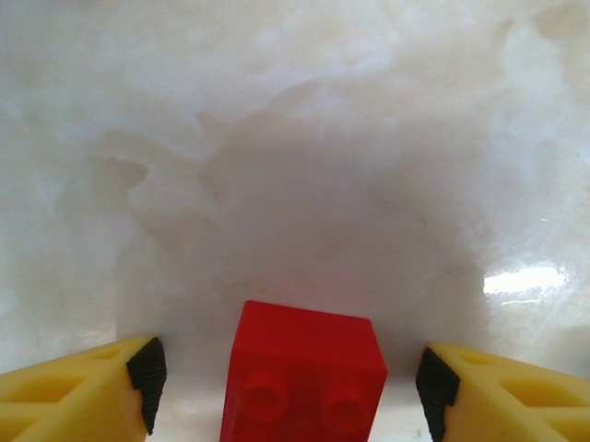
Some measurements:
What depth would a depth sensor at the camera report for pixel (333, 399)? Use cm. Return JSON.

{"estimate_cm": 7.0}

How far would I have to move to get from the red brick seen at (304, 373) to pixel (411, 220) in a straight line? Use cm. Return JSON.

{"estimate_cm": 4.1}

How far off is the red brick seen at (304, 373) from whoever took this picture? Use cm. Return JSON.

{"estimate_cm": 7.3}

